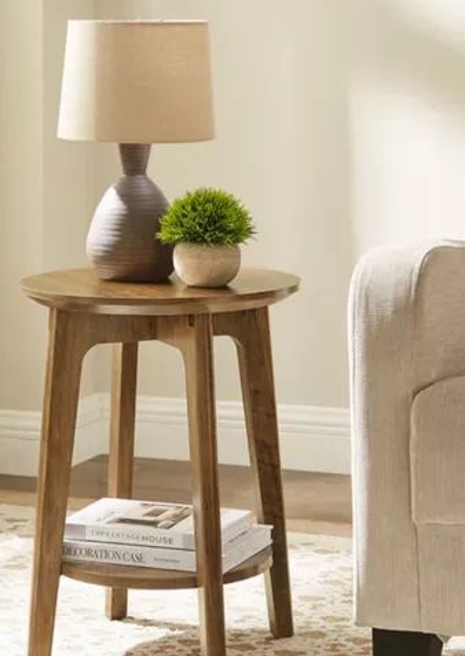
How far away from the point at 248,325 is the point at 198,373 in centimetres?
25

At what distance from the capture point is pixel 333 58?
18.0 ft

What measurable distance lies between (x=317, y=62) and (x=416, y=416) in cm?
266

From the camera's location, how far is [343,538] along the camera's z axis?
4.73 m

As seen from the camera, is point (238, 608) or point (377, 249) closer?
point (377, 249)

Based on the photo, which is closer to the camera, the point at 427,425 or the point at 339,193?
the point at 427,425

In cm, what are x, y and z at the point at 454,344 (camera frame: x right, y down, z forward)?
(29, 2, 310)

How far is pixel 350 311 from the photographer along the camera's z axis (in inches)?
120

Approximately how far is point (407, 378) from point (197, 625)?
107cm

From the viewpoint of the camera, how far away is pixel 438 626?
297 centimetres

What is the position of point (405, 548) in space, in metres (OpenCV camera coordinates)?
(0.22, 0.28, 2.99)

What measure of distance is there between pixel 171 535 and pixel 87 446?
231 cm

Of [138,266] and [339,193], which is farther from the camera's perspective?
[339,193]

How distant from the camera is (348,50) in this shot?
5.45m

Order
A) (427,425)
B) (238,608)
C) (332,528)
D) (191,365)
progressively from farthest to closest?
(332,528), (238,608), (191,365), (427,425)

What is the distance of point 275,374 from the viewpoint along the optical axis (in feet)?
18.6

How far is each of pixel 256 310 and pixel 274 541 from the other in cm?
39

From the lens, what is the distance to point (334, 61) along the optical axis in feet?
18.0

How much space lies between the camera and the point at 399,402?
9.79 feet

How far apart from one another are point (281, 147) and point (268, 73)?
0.18 m

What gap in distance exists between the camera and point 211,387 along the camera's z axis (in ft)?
11.5

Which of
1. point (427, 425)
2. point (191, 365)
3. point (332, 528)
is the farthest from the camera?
point (332, 528)

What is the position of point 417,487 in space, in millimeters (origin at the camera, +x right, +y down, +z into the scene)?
(232, 200, 2939)
